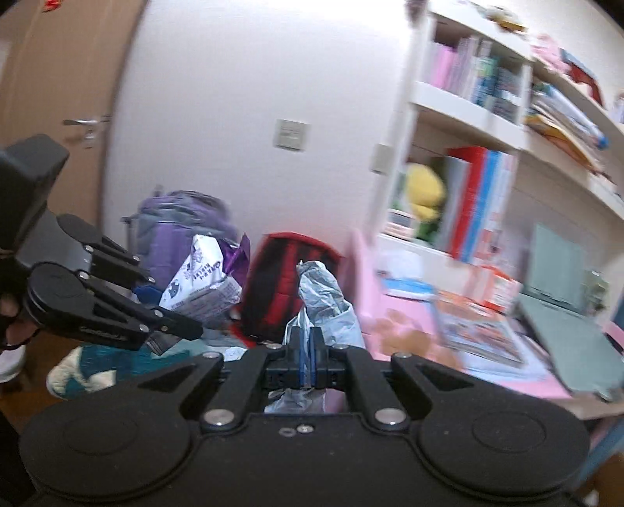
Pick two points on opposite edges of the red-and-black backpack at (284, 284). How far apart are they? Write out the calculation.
Real span ≈ 35.7 cm
Endpoints: (254, 340), (310, 237)
Span in pixels = sqrt((310 - 254)^2 + (340 - 237)^2) = 117 px
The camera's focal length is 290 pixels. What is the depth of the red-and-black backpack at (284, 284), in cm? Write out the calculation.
Distance from the camera = focal length * real span / span in pixels = 290 * 35.7 / 117 = 88.5 cm
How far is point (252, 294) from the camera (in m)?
0.874
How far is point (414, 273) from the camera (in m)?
0.621
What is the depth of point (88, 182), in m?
0.813
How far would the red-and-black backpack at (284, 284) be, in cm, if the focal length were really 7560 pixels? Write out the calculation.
Distance from the camera = focal length * real span / span in pixels = 7560 * 35.7 / 117 = 2306.8 cm
